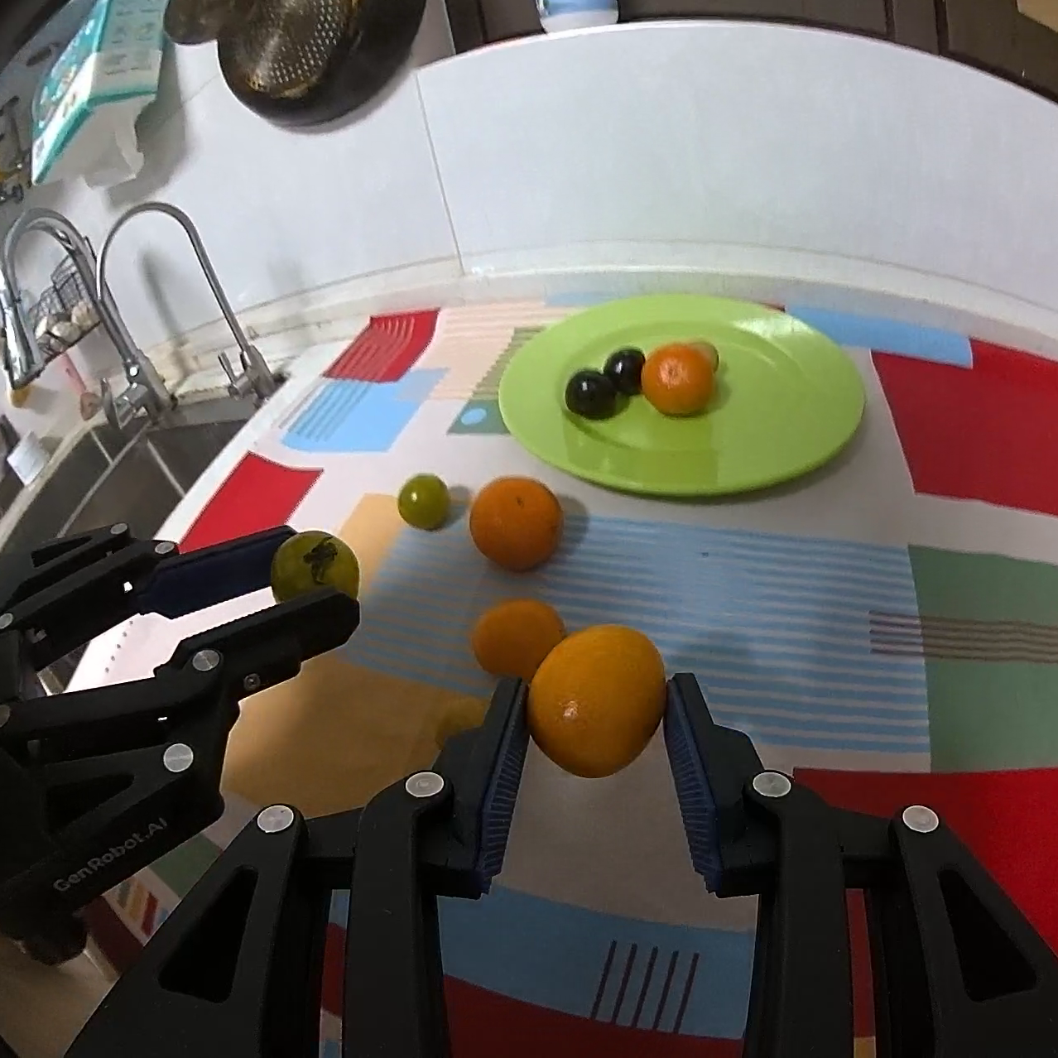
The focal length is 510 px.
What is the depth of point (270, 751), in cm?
17.7
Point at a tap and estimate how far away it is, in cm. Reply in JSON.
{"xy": [255, 379], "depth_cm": 40.6}
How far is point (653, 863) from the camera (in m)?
0.142
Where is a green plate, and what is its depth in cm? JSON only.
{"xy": [788, 401], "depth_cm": 27.1}
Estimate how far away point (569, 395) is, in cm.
27.6
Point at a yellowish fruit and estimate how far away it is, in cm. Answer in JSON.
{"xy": [310, 559], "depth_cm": 12.5}
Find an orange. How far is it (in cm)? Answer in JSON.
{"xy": [599, 690], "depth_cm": 10.4}
